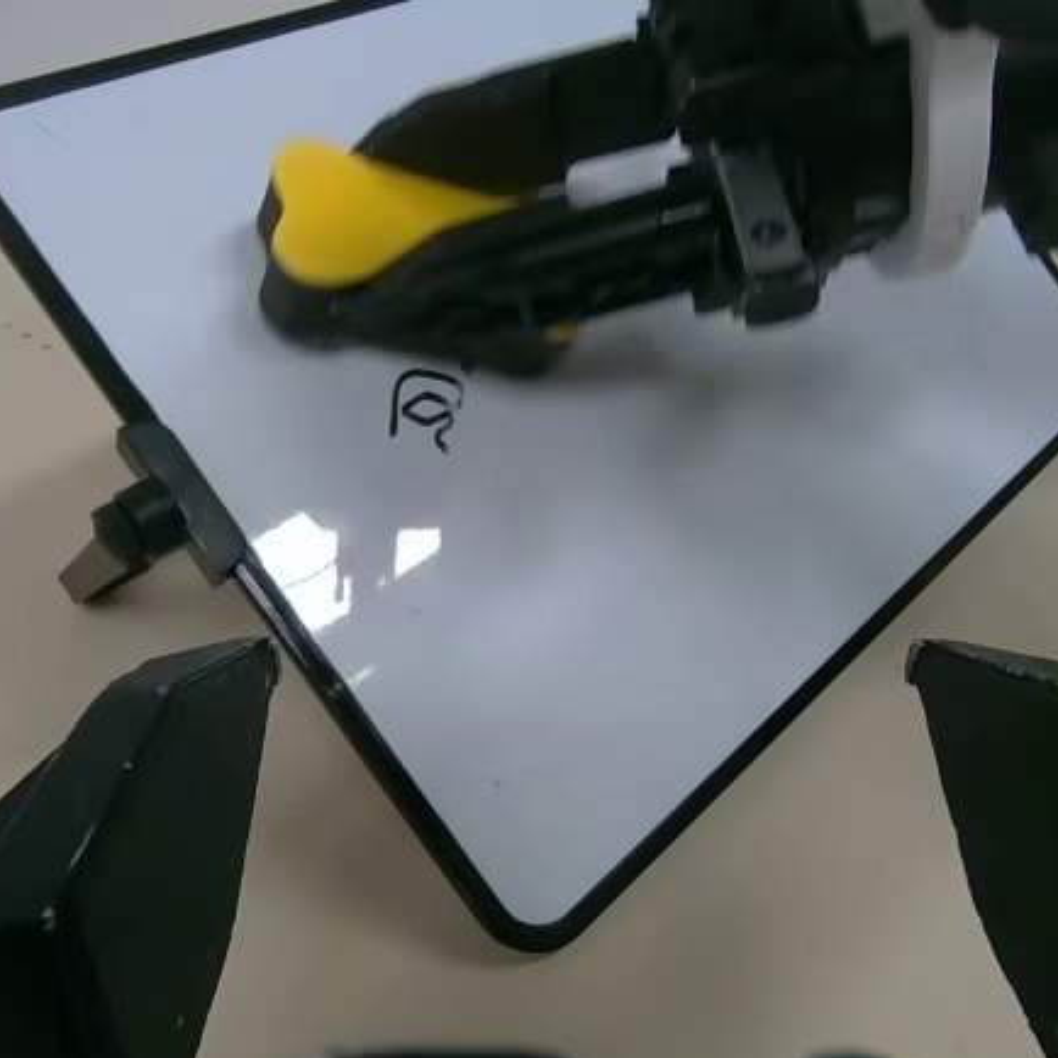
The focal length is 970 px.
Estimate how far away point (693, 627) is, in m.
0.220
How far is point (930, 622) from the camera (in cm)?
26.1
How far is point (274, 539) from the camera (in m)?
0.189
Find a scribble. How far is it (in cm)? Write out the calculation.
Position in the image: (430, 408)
Edges: (392, 397), (453, 415)
Size in the image = √((453 - 392)² + (415 - 397)²) = 64 px
True size ≈ 1.4 cm
Depth = focal length · true size / size in the image = 970 · 1.4 / 64 = 21.2 cm
